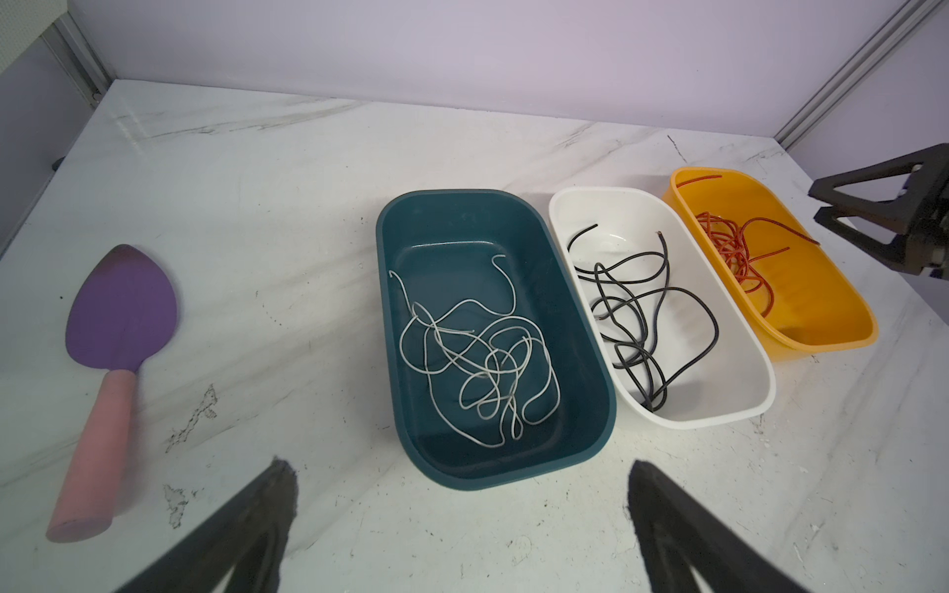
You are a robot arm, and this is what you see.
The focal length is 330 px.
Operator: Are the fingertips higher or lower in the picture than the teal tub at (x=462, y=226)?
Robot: Lower
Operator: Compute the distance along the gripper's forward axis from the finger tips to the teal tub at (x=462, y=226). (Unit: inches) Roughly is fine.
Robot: 11 in
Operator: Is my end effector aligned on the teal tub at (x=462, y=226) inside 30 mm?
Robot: Yes
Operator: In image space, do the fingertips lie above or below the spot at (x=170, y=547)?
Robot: Above
